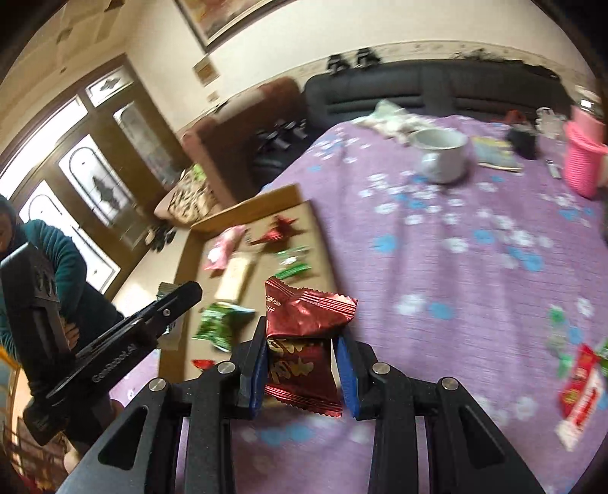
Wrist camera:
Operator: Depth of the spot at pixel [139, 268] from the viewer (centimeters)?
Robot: 246.9
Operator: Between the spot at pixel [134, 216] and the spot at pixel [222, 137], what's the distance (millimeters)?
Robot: 2164
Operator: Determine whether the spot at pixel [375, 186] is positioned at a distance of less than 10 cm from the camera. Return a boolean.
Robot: false
